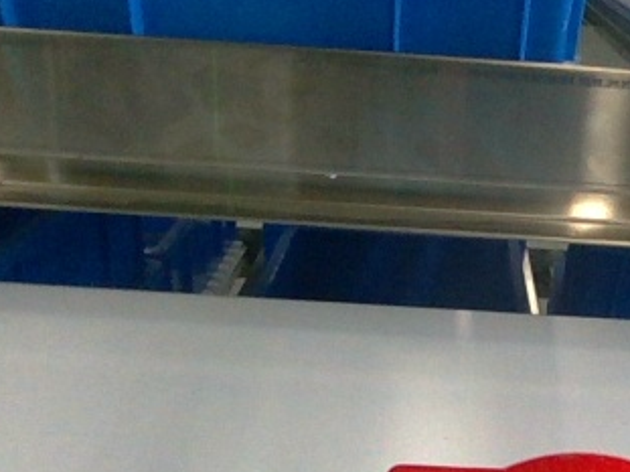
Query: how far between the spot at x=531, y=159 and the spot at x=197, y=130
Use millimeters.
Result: I'd say 180 mm.
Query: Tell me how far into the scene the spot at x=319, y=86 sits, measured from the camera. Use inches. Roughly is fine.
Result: The camera is 17 in from the spot at x=319, y=86.
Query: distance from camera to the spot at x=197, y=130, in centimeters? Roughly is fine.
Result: I'd estimate 46 cm.
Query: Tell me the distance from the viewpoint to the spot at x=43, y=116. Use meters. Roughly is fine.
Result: Around 0.47 m.
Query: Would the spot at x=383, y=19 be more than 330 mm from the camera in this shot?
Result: Yes
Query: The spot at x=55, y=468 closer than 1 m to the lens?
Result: Yes
